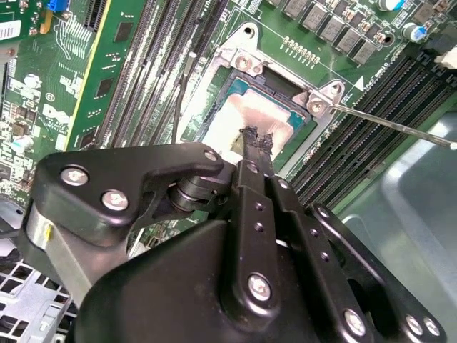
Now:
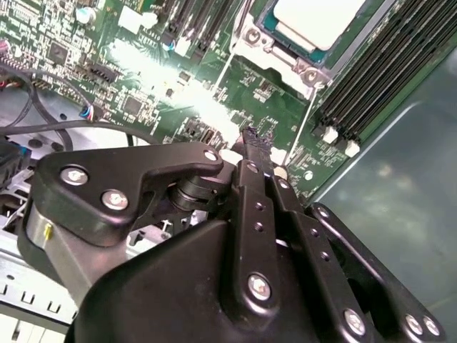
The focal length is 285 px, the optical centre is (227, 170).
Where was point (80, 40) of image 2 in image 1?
[20, 159]
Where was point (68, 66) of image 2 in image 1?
[13, 180]
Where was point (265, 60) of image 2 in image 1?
hidden
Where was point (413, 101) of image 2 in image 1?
[352, 211]
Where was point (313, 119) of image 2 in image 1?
hidden
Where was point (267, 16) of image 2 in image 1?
hidden
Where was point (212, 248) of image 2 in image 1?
on the gripper
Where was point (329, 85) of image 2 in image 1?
hidden
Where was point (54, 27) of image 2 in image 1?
out of view
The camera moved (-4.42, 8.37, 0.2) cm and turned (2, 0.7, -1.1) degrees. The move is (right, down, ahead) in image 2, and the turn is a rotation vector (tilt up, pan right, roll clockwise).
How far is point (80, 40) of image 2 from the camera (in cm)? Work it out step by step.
In image 1: (20, 159)
Lens distortion: small
With the camera's turn undone = (20, 159) rotated by (-2, -0.7, 1.1) degrees = (15, 165)
Shift in y = 165 - 40 = 125 px
Pixels from centre = 165 - 170 = -5 px
Depth = (focal length * move down - pixels from centre * move ahead) / shift = (285 * 8.37 - (-5) * 0.2) / 125 = (2385.45 - (-1)) / 125 = 2386.45 / 125 = 19.1 cm
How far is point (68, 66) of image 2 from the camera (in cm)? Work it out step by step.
In image 1: (13, 180)
Lens distortion: small
With the camera's turn undone = (13, 180) rotated by (-2, -0.7, 1.1) degrees = (7, 186)
Shift in y = 186 - 66 = 120 px
Pixels from centre = 186 - 170 = 16 px
Depth = (focal length * move down - pixels from centre * move ahead) / shift = (285 * 8.37 - 16 * 0.2) / 120 = (2385.45 - 3.2) / 120 = 2382.25 / 120 = 19.9 cm
